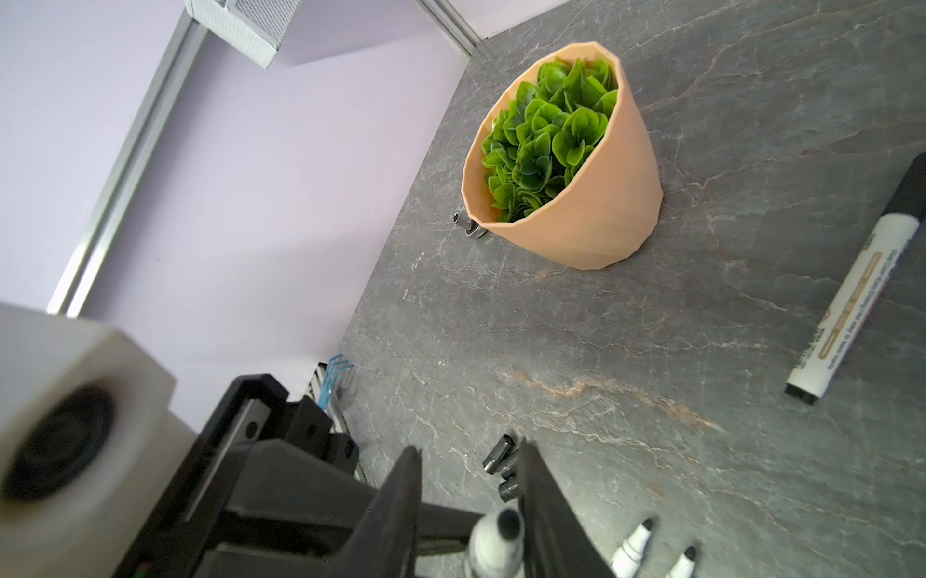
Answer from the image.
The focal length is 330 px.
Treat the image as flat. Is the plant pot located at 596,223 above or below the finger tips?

above

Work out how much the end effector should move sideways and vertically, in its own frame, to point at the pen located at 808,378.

right 18.1 centimetres, down 3.4 centimetres

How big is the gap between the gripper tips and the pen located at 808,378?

approx. 19.6 centimetres

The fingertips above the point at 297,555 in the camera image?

yes

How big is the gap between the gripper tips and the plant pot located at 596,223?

approx. 17.7 centimetres

